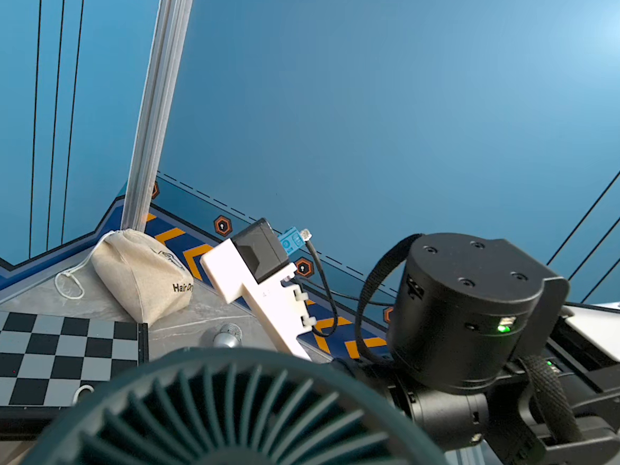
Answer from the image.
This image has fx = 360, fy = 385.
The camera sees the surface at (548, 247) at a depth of 66.7cm.
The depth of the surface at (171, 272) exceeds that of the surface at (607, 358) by 34.2cm.
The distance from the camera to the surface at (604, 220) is 64.3cm.
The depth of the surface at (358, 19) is 62.7cm.
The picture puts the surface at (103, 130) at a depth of 60.8cm.
